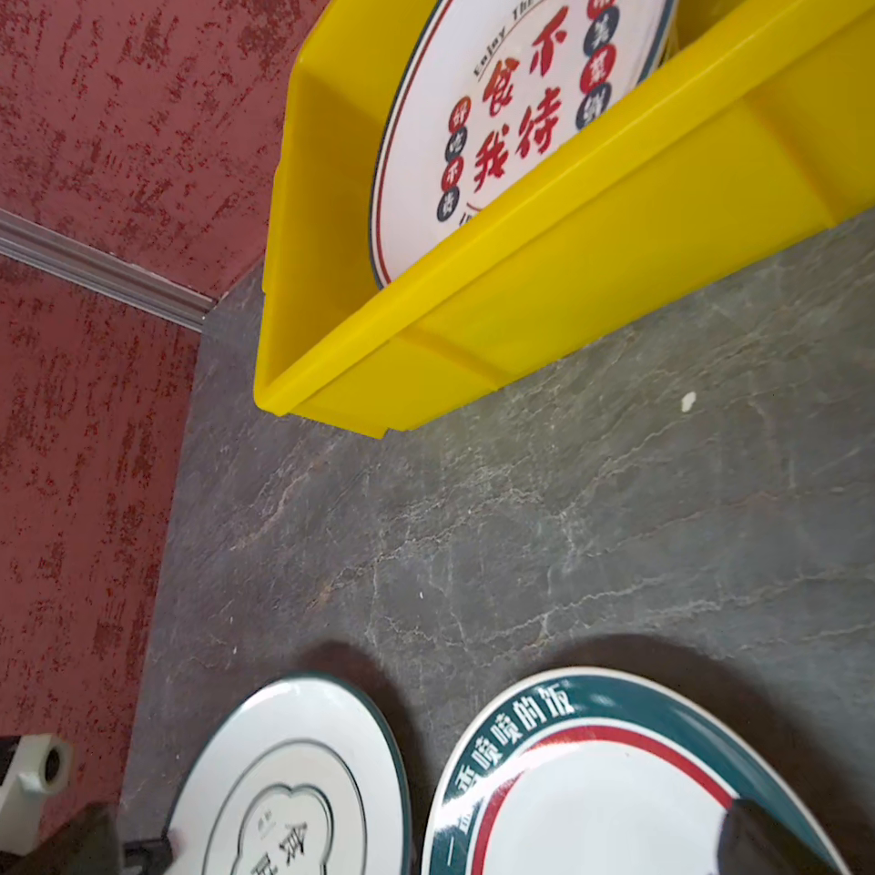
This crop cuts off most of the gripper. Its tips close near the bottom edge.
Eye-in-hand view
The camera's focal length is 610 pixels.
Q1. If the end effector should aim straight at the top plate near 543,35, what in-plane move is needed? [centimeters] Reply in plain English.
A1. Aiming the tool tip at the top plate near 543,35 without moving forward requires 6.1 cm right and 14.1 cm up.

Q2. If the end effector should aim straight at the yellow plastic bin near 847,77, what in-plane move is needed? [centimeters] Reply in plain English.
A2. Aiming the tool tip at the yellow plastic bin without moving forward requires 10.9 cm right and 10.8 cm up.

Q3. how much further does the gripper need to advance to be level with the top plate near 543,35
[centimeters] Reply in plain English.
A3. In the pointing direction, the distance still to close between the jaws and the top plate near 543,35 is 28.7 cm.

